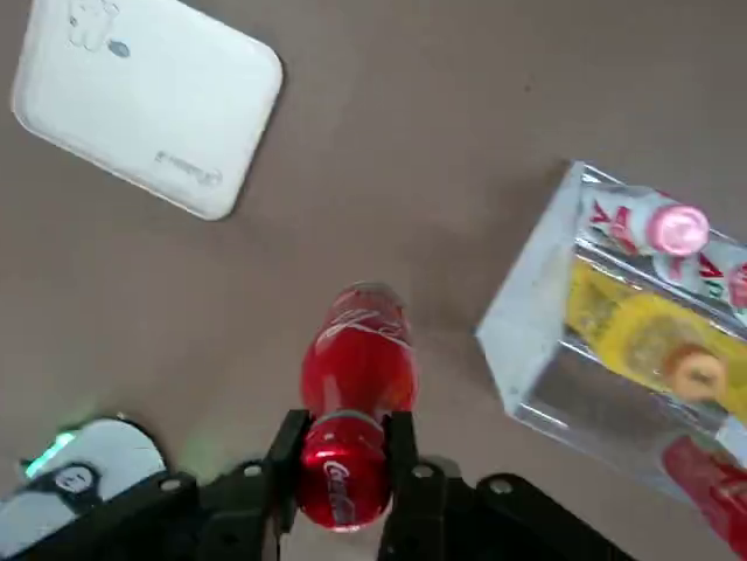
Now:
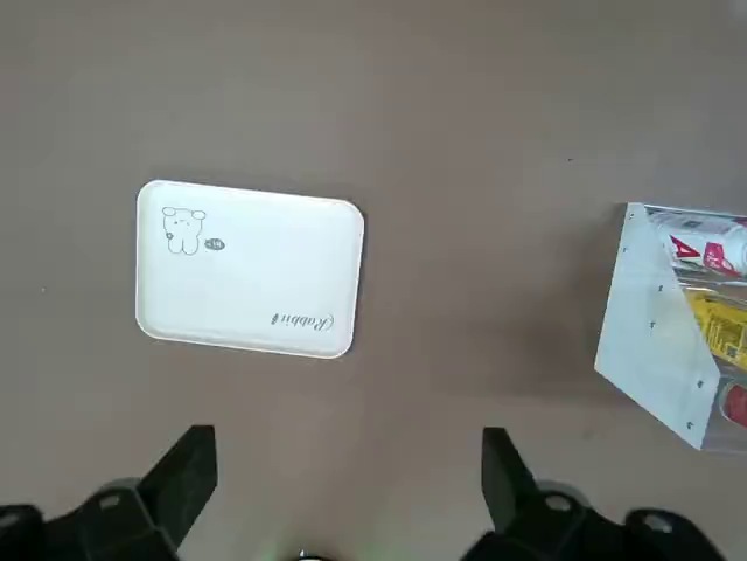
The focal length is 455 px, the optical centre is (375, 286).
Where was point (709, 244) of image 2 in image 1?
[620, 209]
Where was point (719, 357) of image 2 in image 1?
[570, 324]
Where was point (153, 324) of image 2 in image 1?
[29, 115]
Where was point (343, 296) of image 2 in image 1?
[238, 156]
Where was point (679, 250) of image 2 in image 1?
[594, 215]
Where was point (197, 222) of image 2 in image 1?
[107, 16]
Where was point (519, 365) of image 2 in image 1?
[400, 299]
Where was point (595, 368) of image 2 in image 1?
[475, 331]
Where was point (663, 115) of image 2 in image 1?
[646, 74]
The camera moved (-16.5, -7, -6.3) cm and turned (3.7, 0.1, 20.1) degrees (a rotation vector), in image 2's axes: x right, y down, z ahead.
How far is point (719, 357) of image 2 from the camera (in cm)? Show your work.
Match in image 1: (570, 324)
Lens distortion: small
Corrected for the turn = (570, 324) rotated by (-3.7, -0.1, -20.1) degrees = (576, 284)
Disparity in x = 576 − 719 = -143 px
Pixels from centre = 576 − 375 = 201 px
Depth = (focal length × move right − pixels from centre × move ahead) / disparity = (455 × (-16.5) − 201 × (-6.3)) / (-143) = (-7507.5 − (-1266.3)) / (-143) = -6241.2 / (-143) = 43.6 cm
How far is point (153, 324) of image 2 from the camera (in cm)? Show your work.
Match in image 1: (29, 115)
Lens distortion: small
Corrected for the turn = (29, 115) rotated by (-3.7, -0.1, -20.1) degrees = (0, 274)
Disparity in x = 0 − 153 = -153 px
Pixels from centre = 0 − 375 = -375 px
Depth = (focal length × move right − pixels from centre × move ahead) / disparity = (455 × (-16.5) − (-375) × (-6.3)) / (-153) = (-7507.5 − 2362.5) / (-153) = -9870 / (-153) = 64.5 cm
